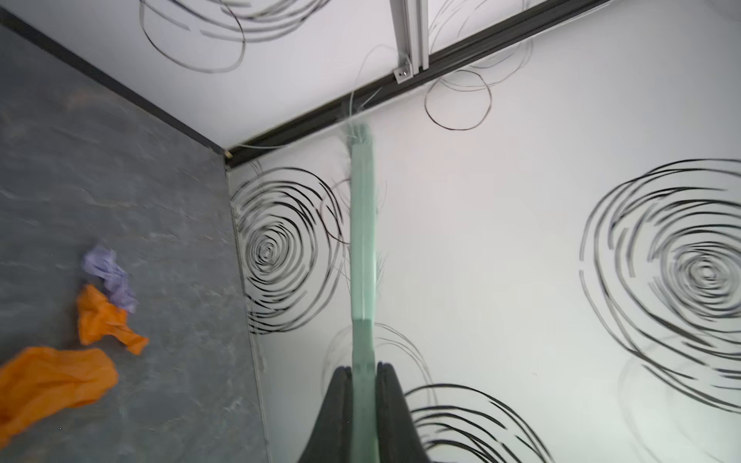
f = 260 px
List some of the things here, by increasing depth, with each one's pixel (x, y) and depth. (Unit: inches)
- orange cloth: [98, 318]; 9.3 in
- purple cloth: [99, 261]; 10.4 in

